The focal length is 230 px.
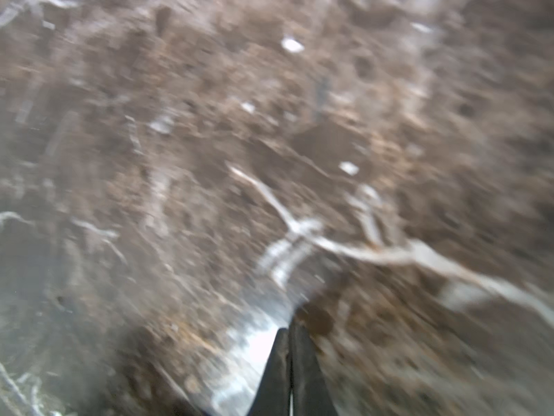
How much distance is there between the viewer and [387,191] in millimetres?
76

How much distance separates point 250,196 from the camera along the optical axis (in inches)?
3.91

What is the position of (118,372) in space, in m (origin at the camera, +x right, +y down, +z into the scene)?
(-0.087, 0.085, 0.135)

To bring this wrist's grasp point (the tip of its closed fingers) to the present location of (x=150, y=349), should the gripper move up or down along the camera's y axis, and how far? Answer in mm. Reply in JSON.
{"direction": "down", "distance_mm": 18}

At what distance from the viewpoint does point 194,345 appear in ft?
0.367

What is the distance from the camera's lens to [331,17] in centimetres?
8.5

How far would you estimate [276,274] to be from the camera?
9.4 centimetres

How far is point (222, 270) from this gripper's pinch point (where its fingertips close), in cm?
3.9

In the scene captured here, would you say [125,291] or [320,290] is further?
[125,291]

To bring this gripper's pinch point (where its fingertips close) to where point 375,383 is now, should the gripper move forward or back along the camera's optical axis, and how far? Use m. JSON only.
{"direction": "back", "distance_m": 0.017}

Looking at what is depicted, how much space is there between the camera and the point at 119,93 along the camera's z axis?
0.136 m

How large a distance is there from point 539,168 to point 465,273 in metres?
0.034

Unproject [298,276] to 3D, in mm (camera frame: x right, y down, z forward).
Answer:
(9, 25, 90)

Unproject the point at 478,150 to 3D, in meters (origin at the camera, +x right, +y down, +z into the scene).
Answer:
(0.061, -0.016, 0.065)

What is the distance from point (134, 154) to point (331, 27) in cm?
11.3

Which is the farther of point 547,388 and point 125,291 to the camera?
point 125,291

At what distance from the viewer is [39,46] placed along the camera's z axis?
0.173 metres

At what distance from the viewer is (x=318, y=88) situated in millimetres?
87

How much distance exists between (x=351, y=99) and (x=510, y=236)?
0.206 ft

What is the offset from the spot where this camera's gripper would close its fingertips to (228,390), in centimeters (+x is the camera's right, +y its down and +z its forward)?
(-2.7, 2.5, 0.9)

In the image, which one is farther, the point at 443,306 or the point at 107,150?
the point at 107,150

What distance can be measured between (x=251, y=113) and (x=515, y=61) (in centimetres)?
8.7

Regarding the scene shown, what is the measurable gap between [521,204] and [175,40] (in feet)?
0.502

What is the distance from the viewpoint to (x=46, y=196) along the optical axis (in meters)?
0.168

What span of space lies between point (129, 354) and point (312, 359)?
0.111 meters

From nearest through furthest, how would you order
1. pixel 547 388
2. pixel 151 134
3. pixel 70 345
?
1. pixel 547 388
2. pixel 151 134
3. pixel 70 345

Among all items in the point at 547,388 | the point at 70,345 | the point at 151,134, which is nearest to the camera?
the point at 547,388
